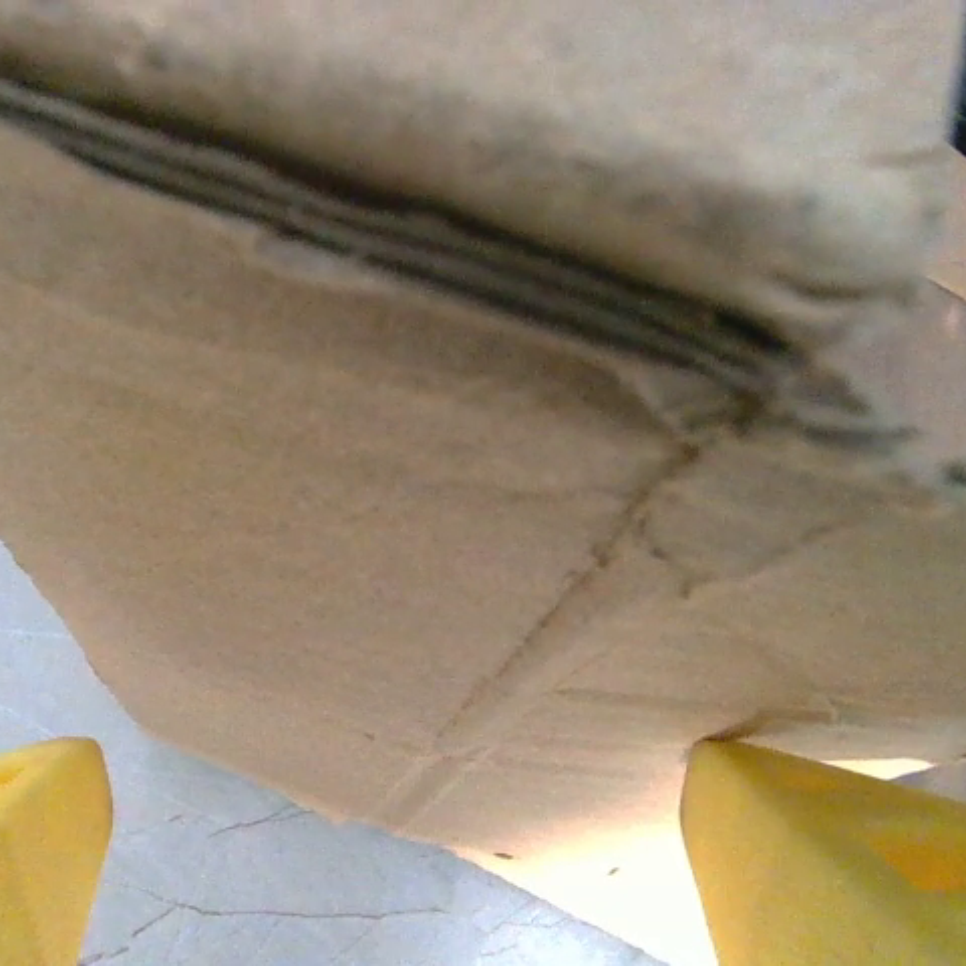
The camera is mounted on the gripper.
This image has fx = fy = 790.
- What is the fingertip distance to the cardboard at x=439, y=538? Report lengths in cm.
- 4.2 centimetres
